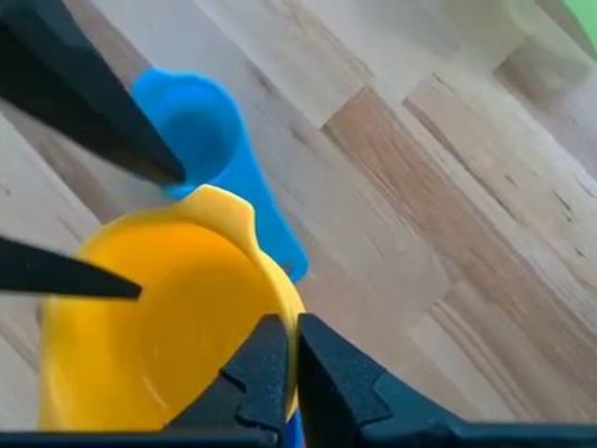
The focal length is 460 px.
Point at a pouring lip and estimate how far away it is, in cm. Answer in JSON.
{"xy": [210, 205], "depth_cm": 11.2}
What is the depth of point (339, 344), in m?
0.088
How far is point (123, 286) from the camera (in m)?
0.108
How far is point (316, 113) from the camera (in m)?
0.267
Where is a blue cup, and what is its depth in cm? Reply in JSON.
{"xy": [210, 142], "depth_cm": 25.4}
